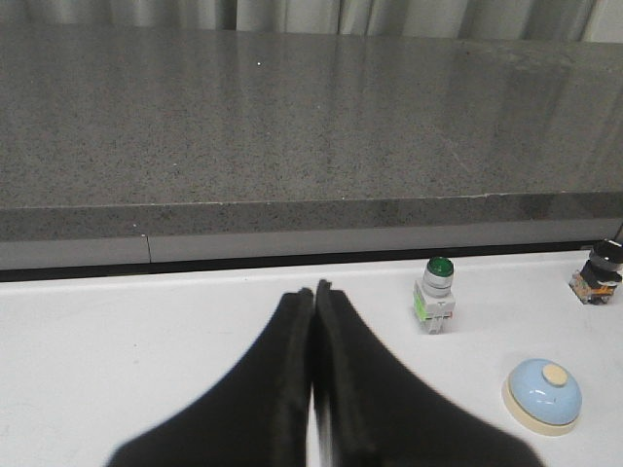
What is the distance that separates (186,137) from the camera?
599mm

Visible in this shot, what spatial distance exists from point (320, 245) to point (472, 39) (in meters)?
0.816

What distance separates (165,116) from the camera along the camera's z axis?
2.112ft

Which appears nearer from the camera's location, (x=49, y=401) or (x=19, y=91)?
(x=49, y=401)

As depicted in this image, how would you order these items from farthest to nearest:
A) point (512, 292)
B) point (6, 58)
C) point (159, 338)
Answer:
point (6, 58), point (512, 292), point (159, 338)

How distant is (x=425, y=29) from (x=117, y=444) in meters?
1.021

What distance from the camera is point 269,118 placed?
65.9 cm

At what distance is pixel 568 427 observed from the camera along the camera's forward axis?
0.401 metres

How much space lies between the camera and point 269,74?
803 mm

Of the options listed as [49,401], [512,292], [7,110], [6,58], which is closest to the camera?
[49,401]

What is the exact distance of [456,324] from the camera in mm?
501

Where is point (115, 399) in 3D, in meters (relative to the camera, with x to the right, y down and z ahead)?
(-0.167, 0.159, 0.408)

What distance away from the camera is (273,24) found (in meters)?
1.024

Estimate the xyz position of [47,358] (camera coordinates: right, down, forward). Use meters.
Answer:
(-0.240, 0.133, 0.436)

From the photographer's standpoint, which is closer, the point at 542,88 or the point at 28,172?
the point at 28,172

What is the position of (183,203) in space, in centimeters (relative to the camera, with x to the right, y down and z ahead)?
(-13.0, -0.8, 48.1)

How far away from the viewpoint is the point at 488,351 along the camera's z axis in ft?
1.557

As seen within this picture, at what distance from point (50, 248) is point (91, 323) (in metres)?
0.092

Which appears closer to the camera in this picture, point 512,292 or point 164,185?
point 164,185

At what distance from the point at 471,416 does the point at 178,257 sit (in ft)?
1.627

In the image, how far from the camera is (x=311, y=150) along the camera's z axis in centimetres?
59.1

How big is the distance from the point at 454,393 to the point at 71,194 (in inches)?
16.29

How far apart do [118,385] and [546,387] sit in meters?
0.364
